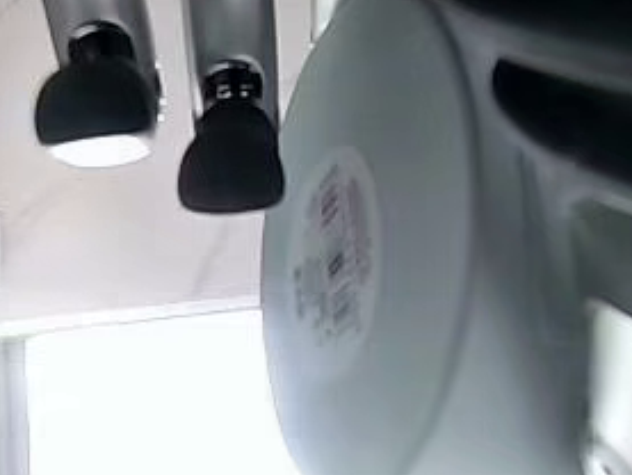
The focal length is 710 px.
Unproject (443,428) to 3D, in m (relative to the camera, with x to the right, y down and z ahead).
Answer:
(0.016, 0.024, 0.088)

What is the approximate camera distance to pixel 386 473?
0.096 meters

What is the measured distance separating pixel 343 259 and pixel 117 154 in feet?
0.135

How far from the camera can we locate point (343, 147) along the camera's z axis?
0.116m

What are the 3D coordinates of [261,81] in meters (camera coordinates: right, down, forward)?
(-0.009, -0.026, 0.120)

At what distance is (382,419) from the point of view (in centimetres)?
9.8

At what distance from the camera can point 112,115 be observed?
11.3 centimetres

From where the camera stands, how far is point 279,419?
0.131 meters

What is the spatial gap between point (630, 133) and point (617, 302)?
0.020 metres

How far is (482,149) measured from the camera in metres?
0.083

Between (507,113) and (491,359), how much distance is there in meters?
0.030

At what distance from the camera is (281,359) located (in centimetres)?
13.2

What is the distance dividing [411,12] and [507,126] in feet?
0.087

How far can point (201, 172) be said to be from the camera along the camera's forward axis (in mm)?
113

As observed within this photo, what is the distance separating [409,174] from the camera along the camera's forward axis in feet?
0.318

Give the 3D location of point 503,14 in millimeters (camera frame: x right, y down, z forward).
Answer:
(18, -21, 67)
